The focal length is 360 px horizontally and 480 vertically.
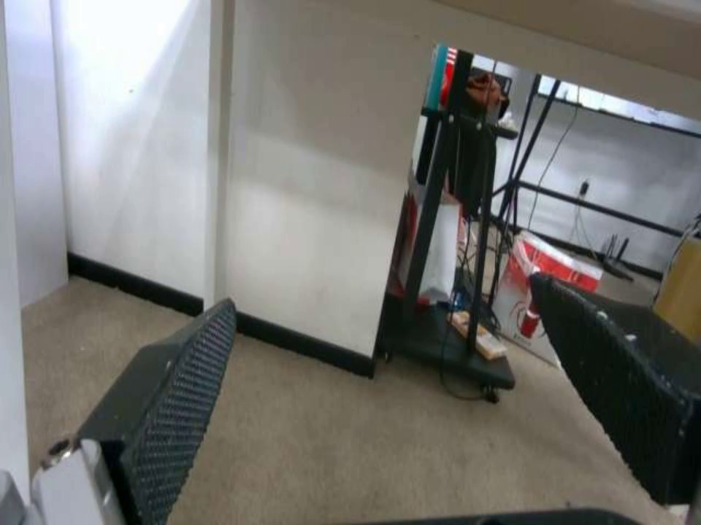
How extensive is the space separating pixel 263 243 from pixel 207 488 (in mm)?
445

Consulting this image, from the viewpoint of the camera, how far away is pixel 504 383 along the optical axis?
0.999 m

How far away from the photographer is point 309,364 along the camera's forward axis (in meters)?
0.961

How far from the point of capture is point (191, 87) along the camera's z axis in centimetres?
82.8

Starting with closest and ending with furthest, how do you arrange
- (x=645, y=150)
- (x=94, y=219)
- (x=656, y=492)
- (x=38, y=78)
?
(x=656, y=492)
(x=38, y=78)
(x=94, y=219)
(x=645, y=150)

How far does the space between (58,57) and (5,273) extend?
71.3 cm

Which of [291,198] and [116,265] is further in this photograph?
[116,265]

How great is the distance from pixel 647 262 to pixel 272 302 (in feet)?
10.003

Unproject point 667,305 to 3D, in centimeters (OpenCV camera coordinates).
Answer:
(156.4, 12.7, 175.0)

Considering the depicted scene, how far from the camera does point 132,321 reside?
928mm

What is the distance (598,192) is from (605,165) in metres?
0.158

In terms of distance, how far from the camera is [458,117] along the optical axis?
2.960 feet

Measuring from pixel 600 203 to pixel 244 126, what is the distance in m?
2.830

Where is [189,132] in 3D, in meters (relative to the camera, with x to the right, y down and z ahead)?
(-0.397, -0.254, 0.860)

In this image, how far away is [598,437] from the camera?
1034 mm

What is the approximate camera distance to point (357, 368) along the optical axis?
38.32 inches

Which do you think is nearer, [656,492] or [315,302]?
[656,492]

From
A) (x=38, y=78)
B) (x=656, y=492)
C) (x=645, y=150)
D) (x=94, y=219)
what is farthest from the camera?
(x=645, y=150)

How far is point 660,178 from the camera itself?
101.28 inches

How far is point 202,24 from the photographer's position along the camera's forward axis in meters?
0.788

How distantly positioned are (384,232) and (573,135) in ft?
7.842

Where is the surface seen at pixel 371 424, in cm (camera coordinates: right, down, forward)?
(4.6, 27.5, 85.1)

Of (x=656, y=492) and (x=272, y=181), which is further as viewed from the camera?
(x=272, y=181)
